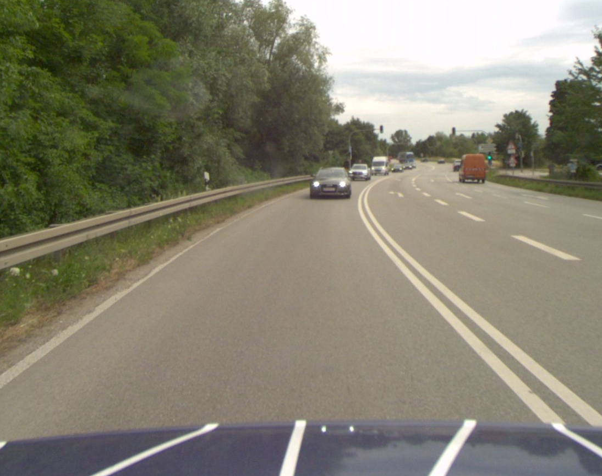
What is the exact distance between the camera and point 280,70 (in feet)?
118

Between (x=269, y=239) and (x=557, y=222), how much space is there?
8809mm

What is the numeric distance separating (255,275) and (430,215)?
10147 millimetres

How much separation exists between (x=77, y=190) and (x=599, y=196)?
2283 cm

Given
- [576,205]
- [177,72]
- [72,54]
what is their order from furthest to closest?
[576,205]
[177,72]
[72,54]

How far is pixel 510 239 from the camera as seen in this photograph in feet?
36.8

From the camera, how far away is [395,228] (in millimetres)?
13068

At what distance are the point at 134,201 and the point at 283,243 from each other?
485 cm

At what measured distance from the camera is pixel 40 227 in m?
9.40

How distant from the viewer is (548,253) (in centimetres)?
950

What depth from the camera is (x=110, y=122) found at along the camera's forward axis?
1300 cm

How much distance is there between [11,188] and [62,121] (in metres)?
2.50

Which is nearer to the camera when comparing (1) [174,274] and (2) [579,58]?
(1) [174,274]

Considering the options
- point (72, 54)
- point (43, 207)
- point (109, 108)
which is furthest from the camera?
point (109, 108)

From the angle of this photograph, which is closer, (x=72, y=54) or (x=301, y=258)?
(x=301, y=258)

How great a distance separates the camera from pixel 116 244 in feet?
30.5

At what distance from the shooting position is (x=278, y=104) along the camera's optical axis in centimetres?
3550

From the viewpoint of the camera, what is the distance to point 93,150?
11522 millimetres

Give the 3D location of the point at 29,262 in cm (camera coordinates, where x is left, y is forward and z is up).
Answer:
(319, 600, -27)

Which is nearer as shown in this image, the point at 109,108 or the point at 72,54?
the point at 72,54

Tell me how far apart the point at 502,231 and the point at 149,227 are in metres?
8.49

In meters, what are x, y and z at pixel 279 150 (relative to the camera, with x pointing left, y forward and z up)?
(1.66, 38.94, 6.93)

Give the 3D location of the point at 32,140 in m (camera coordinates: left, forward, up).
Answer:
(4.38, 8.02, 1.60)
